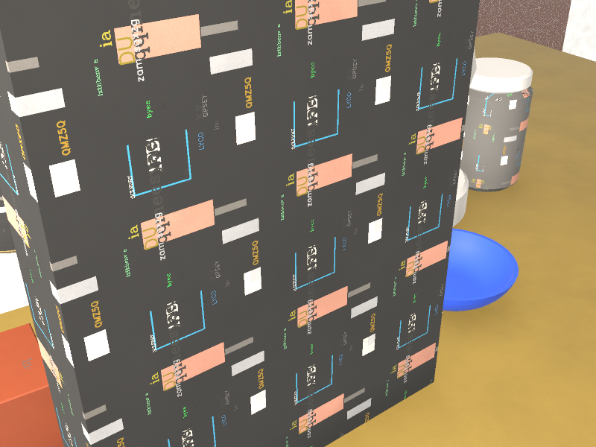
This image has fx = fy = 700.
How far away from the viewer does point (x=494, y=62) sit? (in mm) Digits only.
688
Please identify which of point (x=13, y=429) and the jar @ (x=496, y=124) is nearest the camera.
point (x=13, y=429)
Check if point (x=460, y=397) is closer to camera than point (x=322, y=89). Yes or no?
No.
Checking: how far is point (x=289, y=41) from my camera right now? (in mm) Digits only.
286
distance camera point (x=102, y=358)
(in mm) Digits only.
294
What's the camera depth reading for point (x=249, y=160)? (in mm) Digits only.
299
How far would I have to move to get from point (x=102, y=358) to the jar @ (x=496, y=124) in a straight line? (in mm) Digits only.
484
